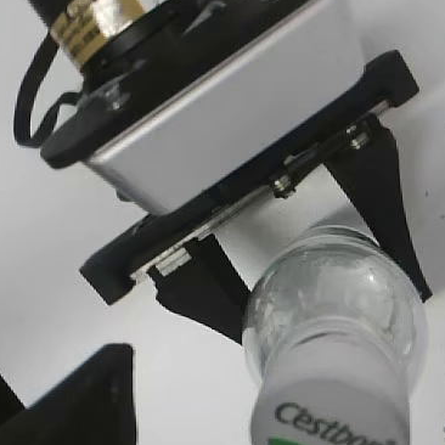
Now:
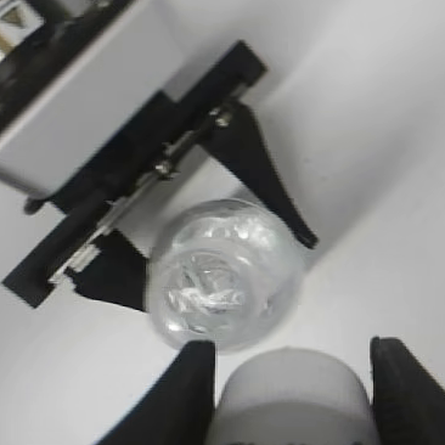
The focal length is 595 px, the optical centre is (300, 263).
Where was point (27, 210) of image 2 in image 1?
[120, 197]
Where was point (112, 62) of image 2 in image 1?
[272, 73]
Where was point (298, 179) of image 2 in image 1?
[415, 210]
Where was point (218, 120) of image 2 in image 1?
[352, 141]
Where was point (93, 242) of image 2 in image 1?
[184, 245]
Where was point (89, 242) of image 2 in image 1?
[180, 244]
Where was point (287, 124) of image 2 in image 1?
[417, 147]
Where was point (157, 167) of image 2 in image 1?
[275, 182]
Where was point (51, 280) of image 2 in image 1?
[132, 276]
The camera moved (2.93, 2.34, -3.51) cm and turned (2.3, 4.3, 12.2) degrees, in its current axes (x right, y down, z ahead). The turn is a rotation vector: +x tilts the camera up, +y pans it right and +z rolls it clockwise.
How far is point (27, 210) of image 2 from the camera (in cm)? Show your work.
Match in image 1: (120, 197)
Lens distortion: small
Corrected for the turn = (120, 197) rotated by (-2.3, -4.3, -12.2) degrees = (63, 265)
Disparity in y = 265 - 210 = 55 px
Pixels from centre = 265 - 263 = 2 px
Depth = (focal length · move down - pixels from centre · move ahead) / disparity = (595 · 2.34 - 2 · (-3.51)) / 55 = (1392.3 - (-7.02)) / 55 = 1399.32 / 55 = 25.4 cm
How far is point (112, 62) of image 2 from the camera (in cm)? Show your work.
Match in image 1: (272, 73)
Lens distortion: small
Corrected for the turn = (272, 73) rotated by (-2.3, -4.3, -12.2) degrees = (191, 112)
Disparity in x = 191 - 112 = 79 px
Pixels from centre = 191 - 300 = -109 px
Depth = (focal length · move right - pixels from centre · move ahead) / disparity = (595 · 2.93 - (-109) · (-3.51)) / 79 = (1743.35 - 382.59) / 79 = 1360.76 / 79 = 17.2 cm
